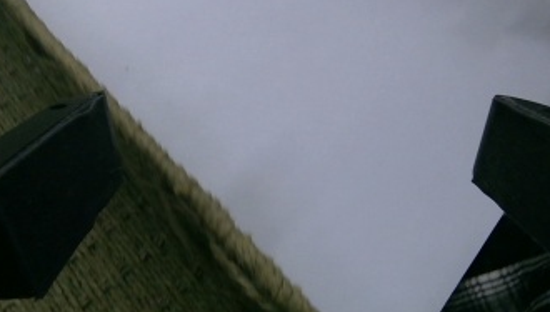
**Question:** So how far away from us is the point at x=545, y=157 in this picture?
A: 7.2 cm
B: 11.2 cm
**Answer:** A

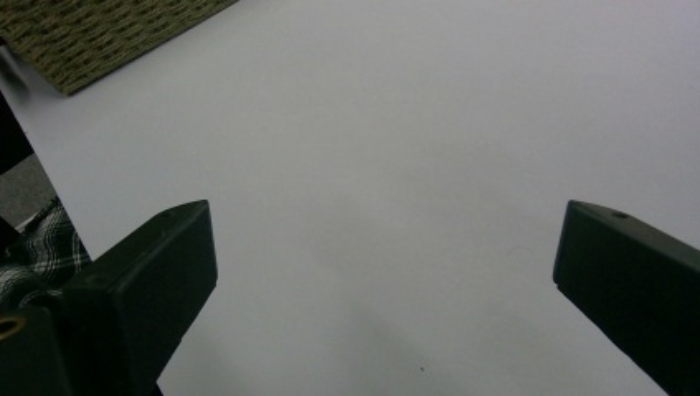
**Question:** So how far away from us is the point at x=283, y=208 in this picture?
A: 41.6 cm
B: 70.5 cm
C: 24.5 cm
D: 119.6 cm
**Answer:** C

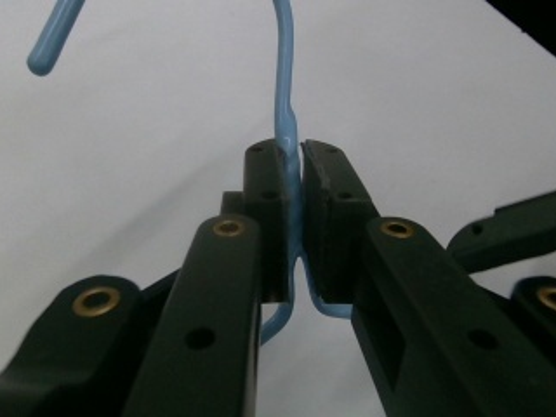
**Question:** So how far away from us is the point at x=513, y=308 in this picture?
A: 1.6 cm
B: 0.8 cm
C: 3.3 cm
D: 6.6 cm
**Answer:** D

